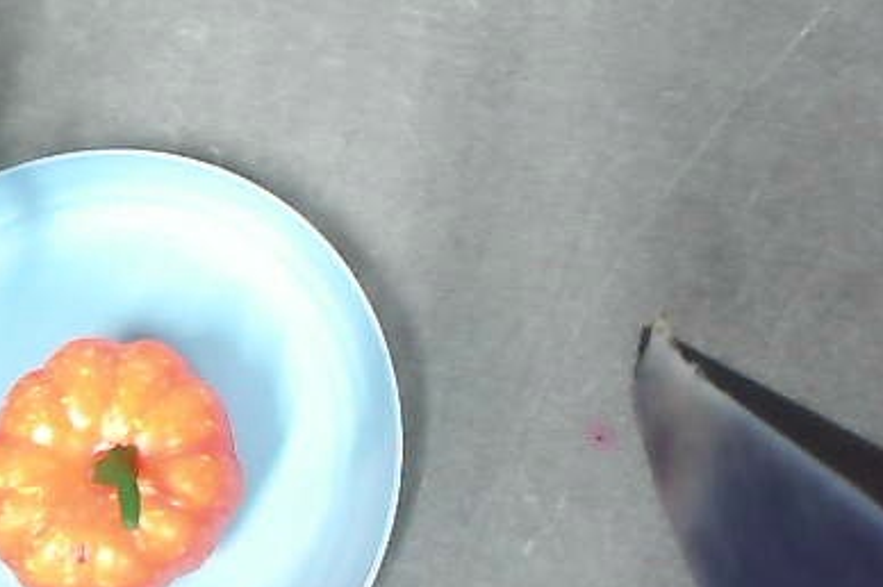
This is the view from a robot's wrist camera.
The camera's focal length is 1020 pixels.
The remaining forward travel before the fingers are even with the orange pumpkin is 12.2 cm.
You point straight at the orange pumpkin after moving 5.1 cm left and 11.7 cm down.
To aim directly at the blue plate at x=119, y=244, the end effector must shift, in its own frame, down.
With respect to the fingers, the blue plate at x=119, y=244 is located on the left.
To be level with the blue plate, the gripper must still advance 22.3 cm.
